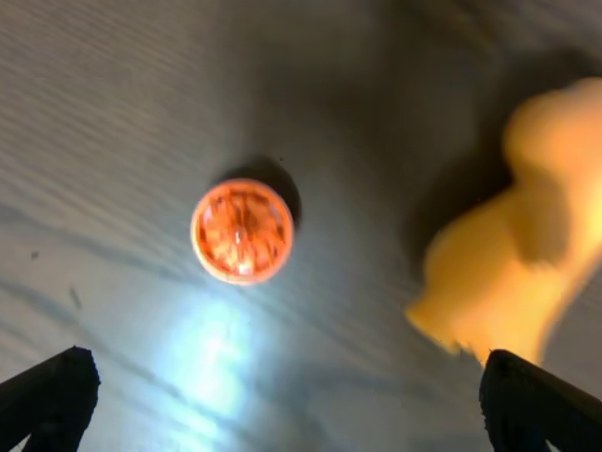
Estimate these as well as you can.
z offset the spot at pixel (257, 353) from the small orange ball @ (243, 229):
3.4 cm
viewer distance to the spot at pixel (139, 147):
21.8 cm
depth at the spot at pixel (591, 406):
6.8 cm
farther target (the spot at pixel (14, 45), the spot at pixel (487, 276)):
the spot at pixel (14, 45)
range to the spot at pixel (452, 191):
22.5 cm
